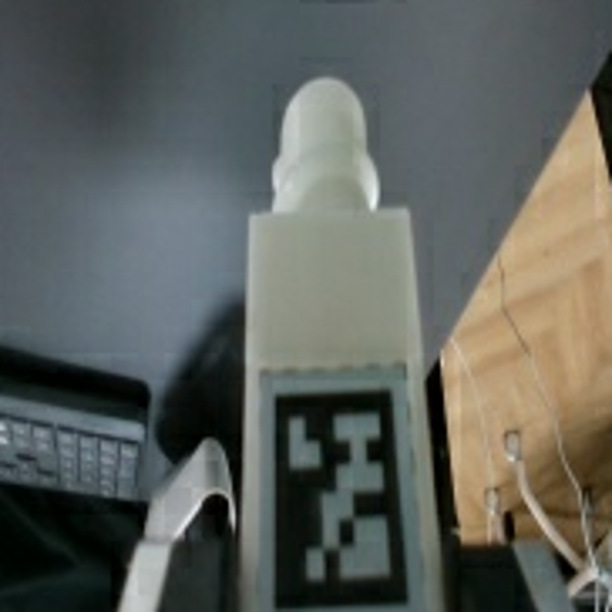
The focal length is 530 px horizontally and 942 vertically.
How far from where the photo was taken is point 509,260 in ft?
5.69

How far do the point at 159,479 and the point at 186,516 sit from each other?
0.16m

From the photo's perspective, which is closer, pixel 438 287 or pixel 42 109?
pixel 42 109

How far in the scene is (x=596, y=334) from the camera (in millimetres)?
1955

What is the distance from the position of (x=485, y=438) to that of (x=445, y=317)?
201.0 cm

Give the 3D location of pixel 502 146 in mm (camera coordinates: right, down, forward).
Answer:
(129, -59, 349)

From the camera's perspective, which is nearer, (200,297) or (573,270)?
(200,297)

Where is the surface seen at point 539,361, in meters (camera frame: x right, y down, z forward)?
(0.895, 0.119, 2.045)

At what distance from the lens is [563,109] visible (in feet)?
1.09

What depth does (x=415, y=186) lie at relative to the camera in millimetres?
366

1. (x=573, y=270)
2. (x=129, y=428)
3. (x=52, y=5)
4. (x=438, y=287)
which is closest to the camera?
(x=52, y=5)

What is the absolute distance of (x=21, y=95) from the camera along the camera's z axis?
0.32 metres

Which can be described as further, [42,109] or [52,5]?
[42,109]

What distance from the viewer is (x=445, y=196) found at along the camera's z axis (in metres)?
0.37

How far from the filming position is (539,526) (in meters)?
2.53

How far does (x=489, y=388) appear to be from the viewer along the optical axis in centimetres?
212.4

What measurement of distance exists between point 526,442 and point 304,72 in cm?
230.0

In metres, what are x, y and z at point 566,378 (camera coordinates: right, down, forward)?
(1.028, 0.160, 2.109)

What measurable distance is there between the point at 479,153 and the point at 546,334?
5.853ft

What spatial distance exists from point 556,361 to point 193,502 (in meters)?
1.91

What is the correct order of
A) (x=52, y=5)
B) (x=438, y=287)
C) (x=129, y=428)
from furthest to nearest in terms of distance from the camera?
(x=129, y=428) > (x=438, y=287) > (x=52, y=5)

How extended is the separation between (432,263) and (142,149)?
8.57 inches

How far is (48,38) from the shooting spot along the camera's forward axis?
0.982ft
